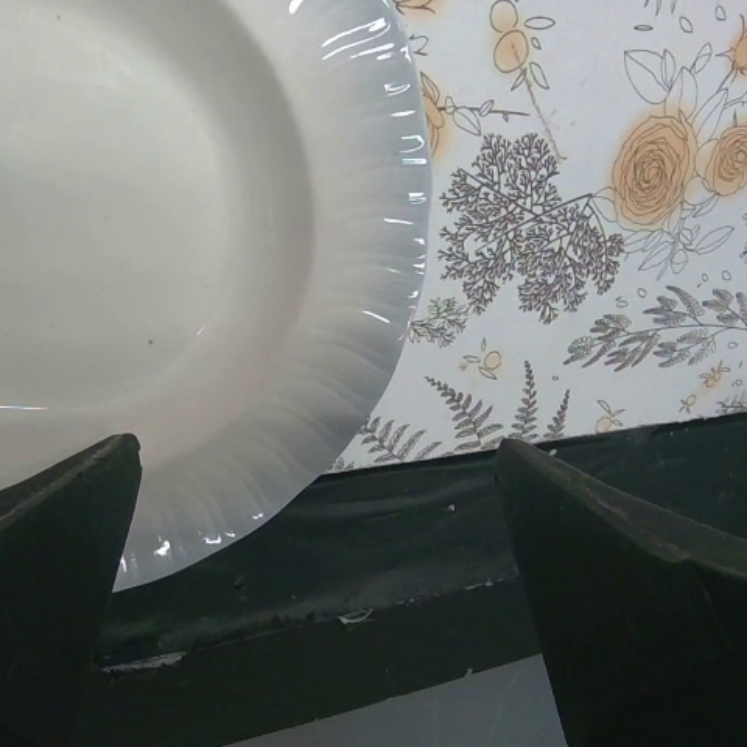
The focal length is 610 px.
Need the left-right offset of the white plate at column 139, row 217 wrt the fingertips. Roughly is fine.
0.05 m to the left.
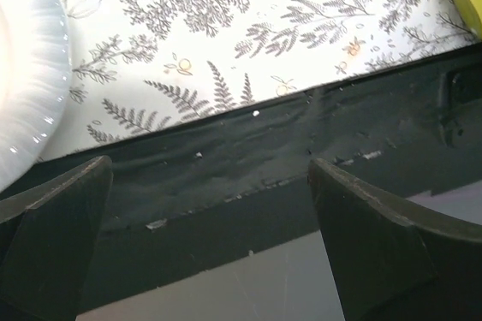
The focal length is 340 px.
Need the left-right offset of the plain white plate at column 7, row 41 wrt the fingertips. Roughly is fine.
0.10 m to the left.
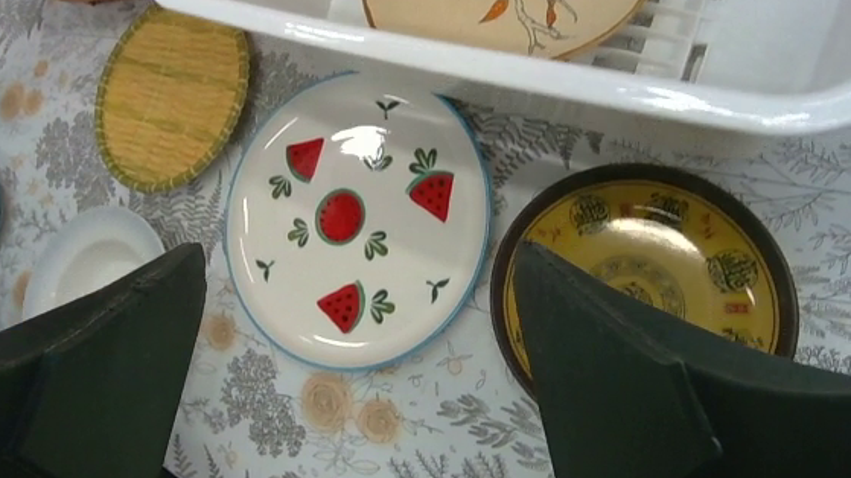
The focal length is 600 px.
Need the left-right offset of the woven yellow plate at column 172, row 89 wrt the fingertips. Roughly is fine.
0.17 m to the left.
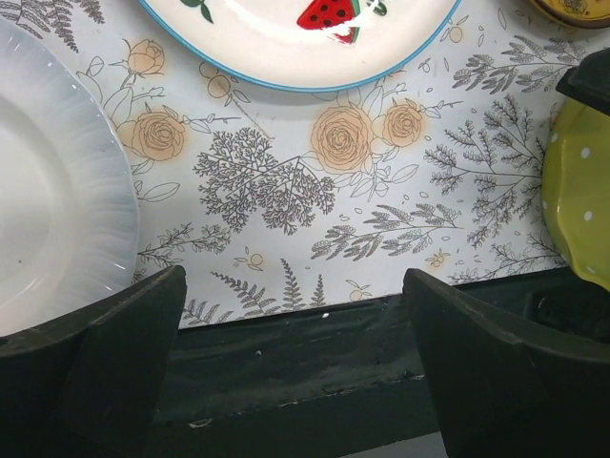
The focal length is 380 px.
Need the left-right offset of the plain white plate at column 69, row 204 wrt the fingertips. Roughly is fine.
0.11 m to the left.
